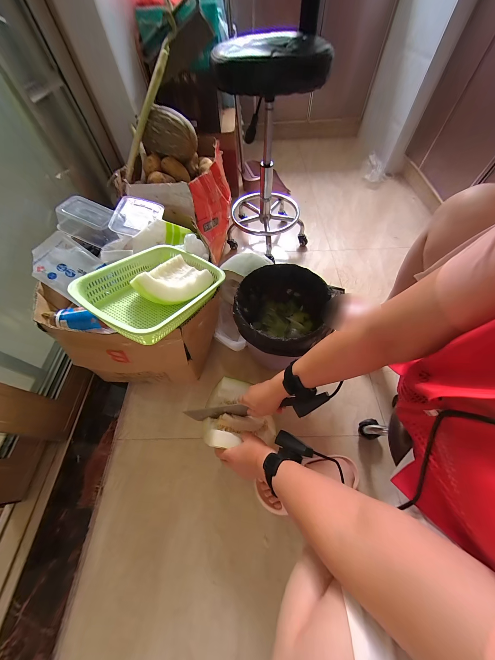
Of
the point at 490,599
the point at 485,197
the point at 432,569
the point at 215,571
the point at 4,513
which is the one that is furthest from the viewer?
the point at 4,513

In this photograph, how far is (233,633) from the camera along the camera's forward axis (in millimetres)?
439

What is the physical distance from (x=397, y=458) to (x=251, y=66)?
0.946 metres

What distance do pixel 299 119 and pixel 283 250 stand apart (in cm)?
111.8

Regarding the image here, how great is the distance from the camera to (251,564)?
49.8 centimetres

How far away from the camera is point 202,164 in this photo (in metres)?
0.858

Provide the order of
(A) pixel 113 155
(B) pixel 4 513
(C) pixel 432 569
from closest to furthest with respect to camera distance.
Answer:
(C) pixel 432 569 < (B) pixel 4 513 < (A) pixel 113 155

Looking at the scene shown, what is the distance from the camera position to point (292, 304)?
2.357ft

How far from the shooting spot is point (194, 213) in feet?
2.469

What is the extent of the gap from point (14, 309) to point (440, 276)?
1.136 m

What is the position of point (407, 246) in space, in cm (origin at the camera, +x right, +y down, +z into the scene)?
(75.4, -39.2, 102.6)

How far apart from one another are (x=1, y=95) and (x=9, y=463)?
125.9 cm

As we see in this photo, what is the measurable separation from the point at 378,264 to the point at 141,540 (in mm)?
1281

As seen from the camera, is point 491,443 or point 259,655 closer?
point 491,443

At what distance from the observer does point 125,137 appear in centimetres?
88.0

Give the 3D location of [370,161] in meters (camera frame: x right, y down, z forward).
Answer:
(0.738, -1.014, 1.309)

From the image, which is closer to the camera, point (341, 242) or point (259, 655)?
point (259, 655)

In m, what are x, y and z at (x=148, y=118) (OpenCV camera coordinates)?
(-0.343, -0.736, 0.758)

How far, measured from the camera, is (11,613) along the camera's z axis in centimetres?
46.5

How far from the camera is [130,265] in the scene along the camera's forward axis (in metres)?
0.524

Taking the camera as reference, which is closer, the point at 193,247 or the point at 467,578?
the point at 467,578

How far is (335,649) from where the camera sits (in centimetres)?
20.0

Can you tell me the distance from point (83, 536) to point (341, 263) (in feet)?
4.210
